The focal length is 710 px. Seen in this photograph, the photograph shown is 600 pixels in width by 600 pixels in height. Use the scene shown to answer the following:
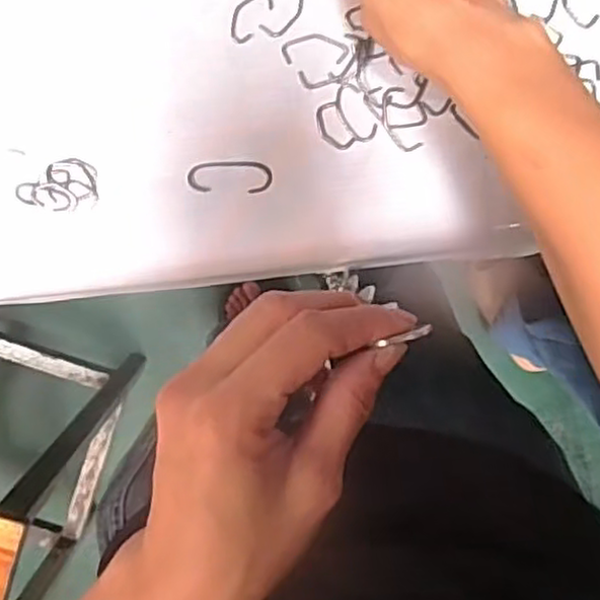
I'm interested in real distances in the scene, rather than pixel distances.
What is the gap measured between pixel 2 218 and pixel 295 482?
0.27 meters

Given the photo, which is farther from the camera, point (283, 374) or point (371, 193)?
point (371, 193)

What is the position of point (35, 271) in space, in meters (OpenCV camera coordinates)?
(-0.161, -0.019, 0.420)

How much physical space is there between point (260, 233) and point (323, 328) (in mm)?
203

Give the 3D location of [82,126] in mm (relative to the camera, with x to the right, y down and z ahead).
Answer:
(-131, -105, 411)

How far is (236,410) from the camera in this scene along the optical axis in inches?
8.76

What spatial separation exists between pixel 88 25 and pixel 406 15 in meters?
0.19

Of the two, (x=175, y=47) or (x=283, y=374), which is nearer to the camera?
(x=283, y=374)

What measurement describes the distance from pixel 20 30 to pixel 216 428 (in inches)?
12.04

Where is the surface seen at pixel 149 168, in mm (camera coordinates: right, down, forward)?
(-92, -80, 418)

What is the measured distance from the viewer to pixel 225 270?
435mm

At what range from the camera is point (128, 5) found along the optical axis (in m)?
0.40

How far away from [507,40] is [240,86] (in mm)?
161

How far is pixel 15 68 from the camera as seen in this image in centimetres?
40.6

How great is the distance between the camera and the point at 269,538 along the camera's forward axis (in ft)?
0.77

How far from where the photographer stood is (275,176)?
1.386 feet

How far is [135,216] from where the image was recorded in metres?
0.42

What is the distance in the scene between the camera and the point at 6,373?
1.19 meters

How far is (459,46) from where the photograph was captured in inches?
12.67

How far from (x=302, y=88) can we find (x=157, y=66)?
0.287 feet
